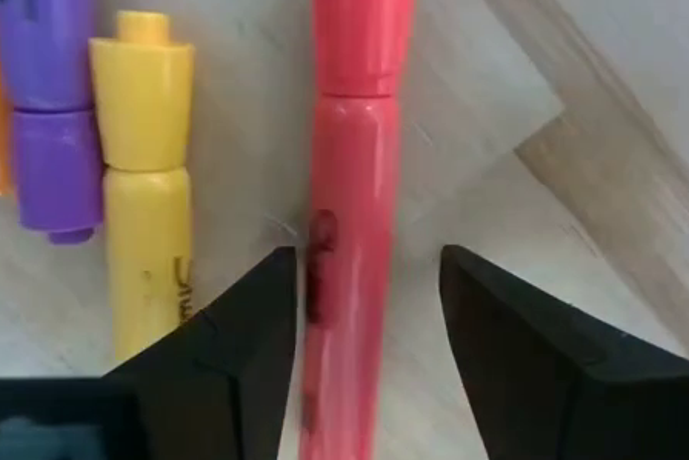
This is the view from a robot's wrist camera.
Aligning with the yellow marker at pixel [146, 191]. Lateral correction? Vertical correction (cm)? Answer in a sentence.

To face the yellow marker at pixel [146, 191] head-on, the hand should translate 4.7 cm to the left and 2.1 cm up.

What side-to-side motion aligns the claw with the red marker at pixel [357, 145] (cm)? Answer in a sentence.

The off-center distance of the red marker at pixel [357, 145] from the gripper centerline is 0.6 cm to the left.

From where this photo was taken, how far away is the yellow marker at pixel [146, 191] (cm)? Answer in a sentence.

The yellow marker at pixel [146, 191] has a depth from the camera of 9.7 cm.

